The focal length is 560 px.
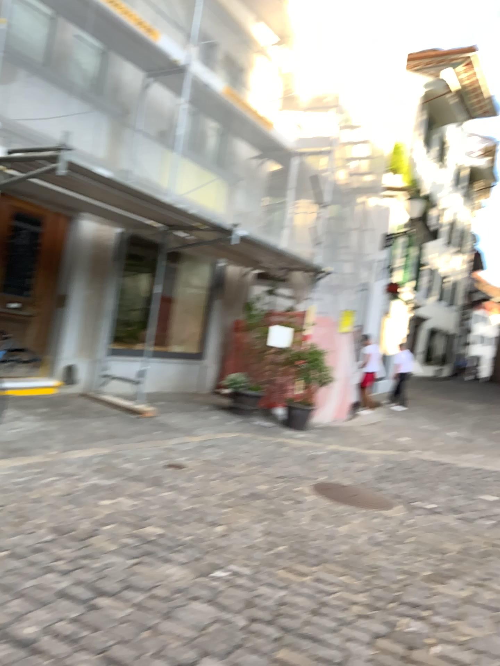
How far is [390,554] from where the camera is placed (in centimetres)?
345

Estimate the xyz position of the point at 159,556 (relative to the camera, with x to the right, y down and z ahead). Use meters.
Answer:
(-0.49, 1.24, 2.99)

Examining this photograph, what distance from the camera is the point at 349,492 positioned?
4699 mm

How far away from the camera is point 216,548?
3203mm

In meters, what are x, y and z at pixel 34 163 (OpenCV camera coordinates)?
(-1.70, -1.28, 4.39)

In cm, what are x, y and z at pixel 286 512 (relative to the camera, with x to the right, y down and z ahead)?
(27, 135, 400)

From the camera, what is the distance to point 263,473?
16.3ft

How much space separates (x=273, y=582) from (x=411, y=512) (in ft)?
6.00

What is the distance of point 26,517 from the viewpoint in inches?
129

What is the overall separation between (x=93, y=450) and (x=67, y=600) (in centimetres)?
253

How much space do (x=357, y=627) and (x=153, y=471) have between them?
94.2 inches

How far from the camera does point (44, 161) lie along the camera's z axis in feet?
14.6

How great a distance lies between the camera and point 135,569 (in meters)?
2.81

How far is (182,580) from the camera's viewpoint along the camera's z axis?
2.77 metres

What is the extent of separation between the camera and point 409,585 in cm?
304
